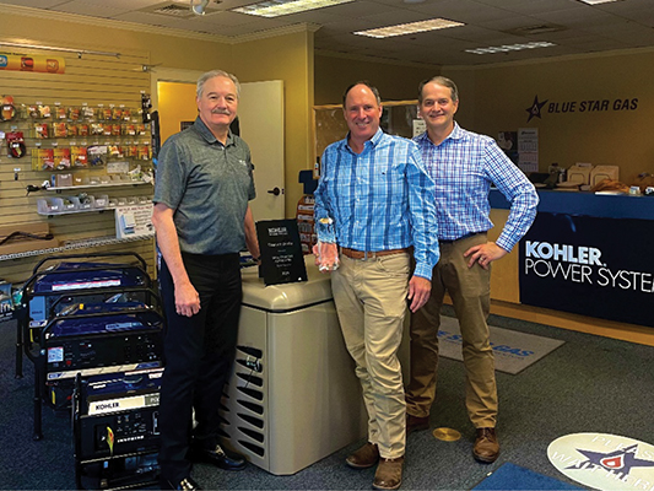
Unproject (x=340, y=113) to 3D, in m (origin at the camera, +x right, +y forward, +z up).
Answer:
(0.14, 6.81, 1.40)

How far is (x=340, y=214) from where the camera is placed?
268 centimetres

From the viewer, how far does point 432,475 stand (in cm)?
273

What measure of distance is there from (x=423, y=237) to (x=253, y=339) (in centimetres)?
85

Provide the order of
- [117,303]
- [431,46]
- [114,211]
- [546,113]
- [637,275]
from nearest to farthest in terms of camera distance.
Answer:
[117,303] → [637,275] → [114,211] → [431,46] → [546,113]

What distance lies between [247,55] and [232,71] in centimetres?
30

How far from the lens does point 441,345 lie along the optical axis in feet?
15.2

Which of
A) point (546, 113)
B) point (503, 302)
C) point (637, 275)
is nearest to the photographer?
point (637, 275)

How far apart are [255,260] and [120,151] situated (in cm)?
404

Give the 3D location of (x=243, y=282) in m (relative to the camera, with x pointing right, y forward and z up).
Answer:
(-0.37, 2.88, -0.17)

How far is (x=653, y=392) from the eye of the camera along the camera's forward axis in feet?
12.0

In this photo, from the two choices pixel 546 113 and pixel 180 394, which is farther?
pixel 546 113

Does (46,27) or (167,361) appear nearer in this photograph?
(167,361)

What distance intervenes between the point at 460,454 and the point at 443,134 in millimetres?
1455

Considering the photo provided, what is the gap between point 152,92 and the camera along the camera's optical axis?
687 centimetres

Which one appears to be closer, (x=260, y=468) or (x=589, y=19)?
(x=260, y=468)

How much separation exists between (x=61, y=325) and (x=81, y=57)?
13.1 feet

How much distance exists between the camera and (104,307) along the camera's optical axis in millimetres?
3250

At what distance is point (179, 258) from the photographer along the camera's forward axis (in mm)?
2437

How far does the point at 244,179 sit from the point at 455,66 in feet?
30.4

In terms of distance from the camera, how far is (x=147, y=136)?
678 cm

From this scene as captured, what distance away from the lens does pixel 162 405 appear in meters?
2.58

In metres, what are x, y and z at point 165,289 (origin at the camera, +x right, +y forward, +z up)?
(-0.64, 2.56, -0.17)
